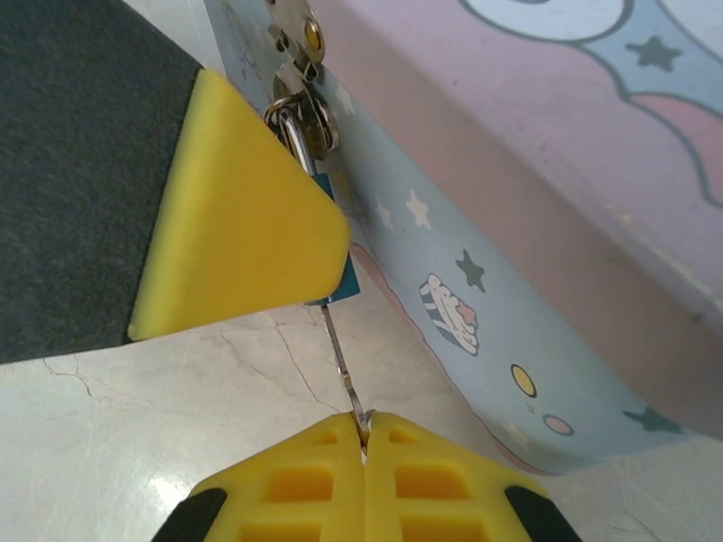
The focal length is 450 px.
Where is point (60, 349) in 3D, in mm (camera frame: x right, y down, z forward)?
(-33, 9, 49)

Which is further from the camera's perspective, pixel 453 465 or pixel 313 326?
pixel 313 326

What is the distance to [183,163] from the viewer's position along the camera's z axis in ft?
0.169

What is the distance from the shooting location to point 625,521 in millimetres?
113

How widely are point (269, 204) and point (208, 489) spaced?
0.139ft

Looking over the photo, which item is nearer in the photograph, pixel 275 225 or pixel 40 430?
pixel 275 225

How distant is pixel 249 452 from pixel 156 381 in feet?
0.148

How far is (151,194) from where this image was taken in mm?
51

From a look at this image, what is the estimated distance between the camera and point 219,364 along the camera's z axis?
0.155 metres

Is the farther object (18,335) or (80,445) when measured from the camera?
(80,445)

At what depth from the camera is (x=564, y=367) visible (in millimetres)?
64

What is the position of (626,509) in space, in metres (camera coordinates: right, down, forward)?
(0.070, 0.062, 0.114)

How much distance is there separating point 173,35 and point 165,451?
204mm

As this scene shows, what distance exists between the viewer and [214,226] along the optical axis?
0.055 metres

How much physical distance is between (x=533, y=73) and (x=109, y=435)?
170 millimetres

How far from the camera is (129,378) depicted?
0.161 metres

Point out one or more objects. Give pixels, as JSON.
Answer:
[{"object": "key", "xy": [336, 356]}]

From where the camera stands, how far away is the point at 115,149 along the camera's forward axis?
1.90 inches
